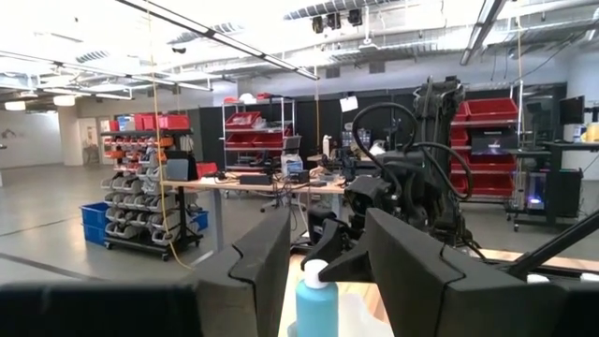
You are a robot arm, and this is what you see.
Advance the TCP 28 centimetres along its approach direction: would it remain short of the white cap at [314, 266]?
no
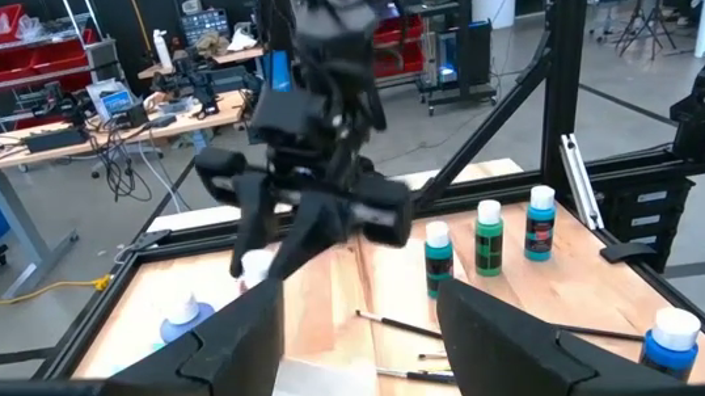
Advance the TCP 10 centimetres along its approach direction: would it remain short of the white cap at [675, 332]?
yes
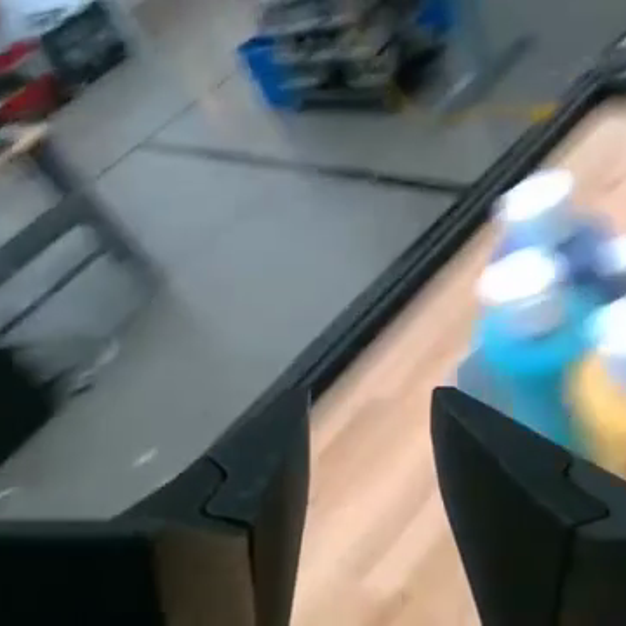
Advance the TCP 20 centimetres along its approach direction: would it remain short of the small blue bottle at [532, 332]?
no
